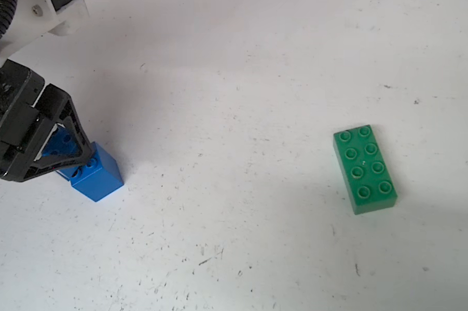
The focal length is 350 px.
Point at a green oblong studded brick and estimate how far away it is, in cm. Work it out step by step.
Location: (359, 154)
Edges: (353, 128), (377, 209)
Size in pixels = sqrt((377 - 353)^2 + (209 - 128)^2) = 84 px
Real size: about 6.5 cm
Depth = focal length * real size / size in pixels = 350 * 6.5 / 84 = 27.1 cm
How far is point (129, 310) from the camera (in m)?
0.287
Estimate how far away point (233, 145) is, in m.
0.339
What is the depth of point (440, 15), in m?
0.358
